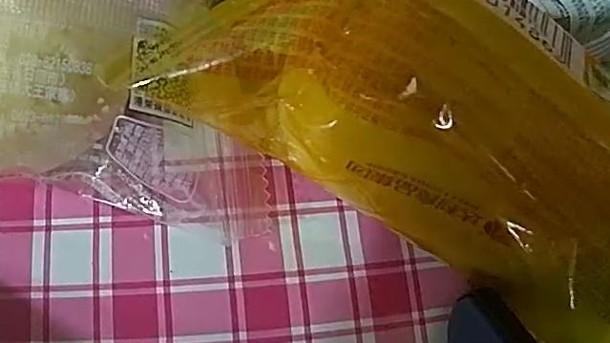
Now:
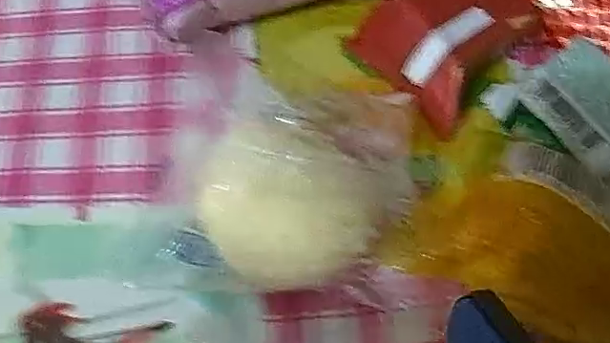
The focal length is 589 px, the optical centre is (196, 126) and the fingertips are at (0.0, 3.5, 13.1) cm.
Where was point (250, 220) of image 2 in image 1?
out of view
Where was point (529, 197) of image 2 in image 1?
out of view
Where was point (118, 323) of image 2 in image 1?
out of view
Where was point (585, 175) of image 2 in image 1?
out of view
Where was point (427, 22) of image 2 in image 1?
out of view
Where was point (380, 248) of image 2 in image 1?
[103, 93]
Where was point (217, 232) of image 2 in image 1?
out of view
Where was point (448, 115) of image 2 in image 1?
out of view
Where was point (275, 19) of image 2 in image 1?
out of view
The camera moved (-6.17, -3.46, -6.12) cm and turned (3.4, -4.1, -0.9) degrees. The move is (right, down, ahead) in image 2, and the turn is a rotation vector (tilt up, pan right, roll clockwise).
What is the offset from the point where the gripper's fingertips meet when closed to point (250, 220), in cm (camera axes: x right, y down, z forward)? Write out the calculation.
Same point in image 1: out of view, so can't triangulate
Depth ≈ 16.1 cm
Right of the camera = (x - centre x) × depth / focal length = (250 - 196) × 16.1 / 589 = 1.5 cm
Down from the camera = (y - centre y) × depth / focal length = (220 - 126) × 16.1 / 589 = 2.6 cm
Offset = (right, down, depth) - fingertips = (1.5, 2.6, 16.1) - (0.0, 3.5, 13.1) = (1.5, -0.9, 3.0) cm
Would the fingertips close on that exact spot? no
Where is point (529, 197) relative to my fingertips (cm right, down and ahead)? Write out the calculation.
Same point in image 1: out of view, so can't triangulate
Depth ≈ 14.7 cm
Right of the camera ≈ 9.5 cm
Down from the camera ≈ 2.0 cm
Offset = (right, down, depth) - fingertips = (9.5, 2.0, 14.7) - (0.0, 3.5, 13.1) = (9.5, -1.5, 1.6) cm
Would the fingertips close on that exact spot? no
